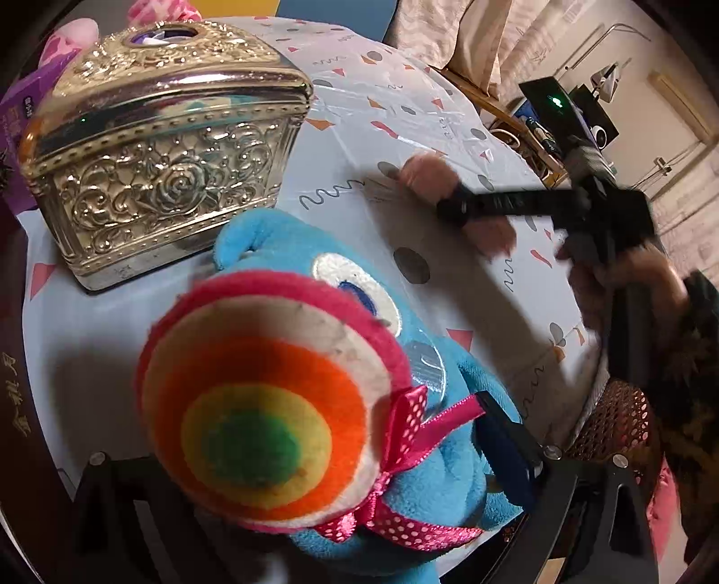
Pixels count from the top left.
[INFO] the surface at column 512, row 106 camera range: 121.2 centimetres
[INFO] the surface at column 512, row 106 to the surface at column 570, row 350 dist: 188.0 centimetres
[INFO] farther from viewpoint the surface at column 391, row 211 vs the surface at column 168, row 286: the surface at column 391, row 211
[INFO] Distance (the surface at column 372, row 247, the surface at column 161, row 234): 13.2 centimetres
